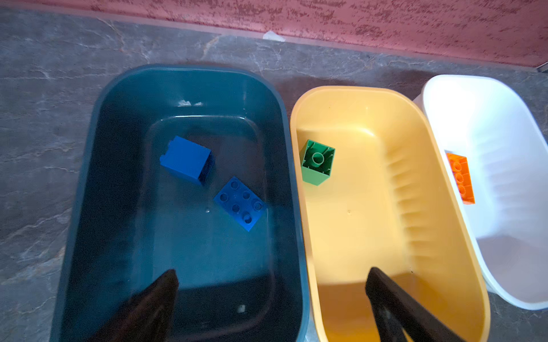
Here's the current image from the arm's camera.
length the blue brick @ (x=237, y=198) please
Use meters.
Around 0.048 m long.
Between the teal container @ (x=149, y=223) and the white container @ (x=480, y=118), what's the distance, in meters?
roughly 0.467 m
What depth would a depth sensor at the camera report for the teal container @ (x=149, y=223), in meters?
0.196 m or so.
